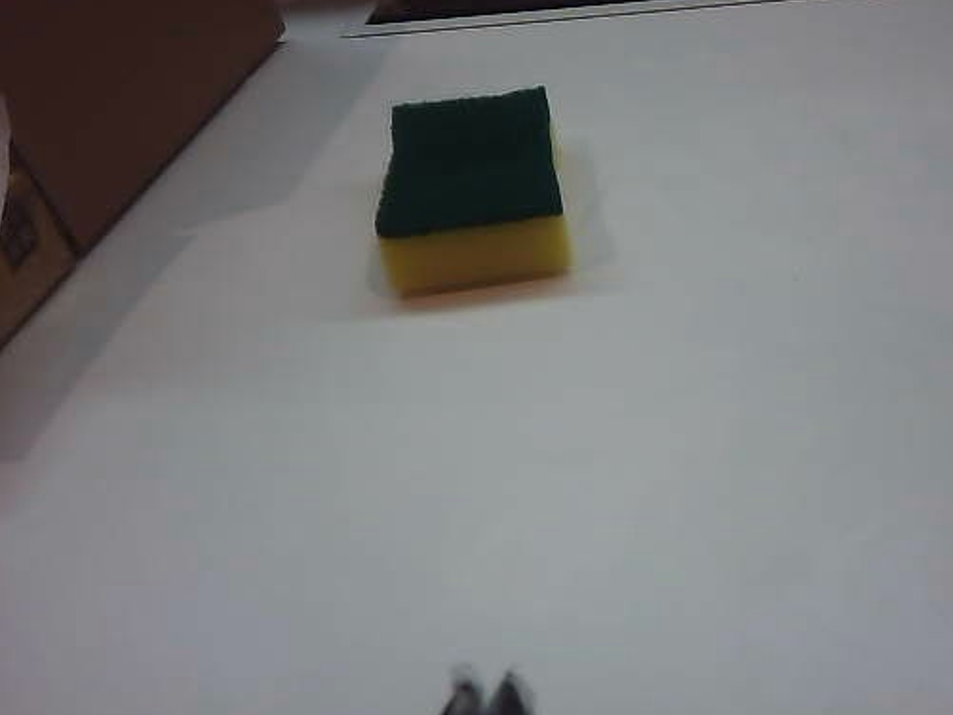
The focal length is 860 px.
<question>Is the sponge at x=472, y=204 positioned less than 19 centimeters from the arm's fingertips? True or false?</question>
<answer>false</answer>
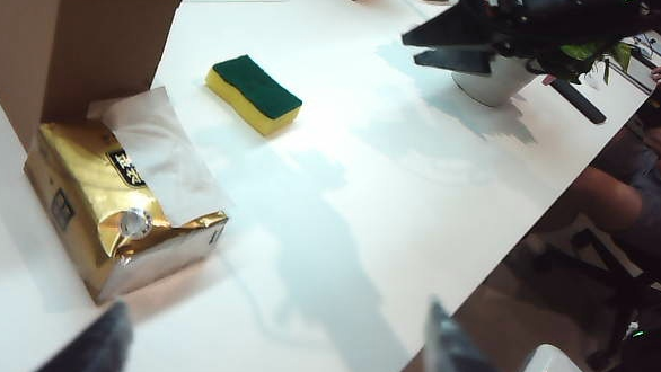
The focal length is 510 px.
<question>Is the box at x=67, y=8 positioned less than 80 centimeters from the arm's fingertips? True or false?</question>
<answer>true</answer>
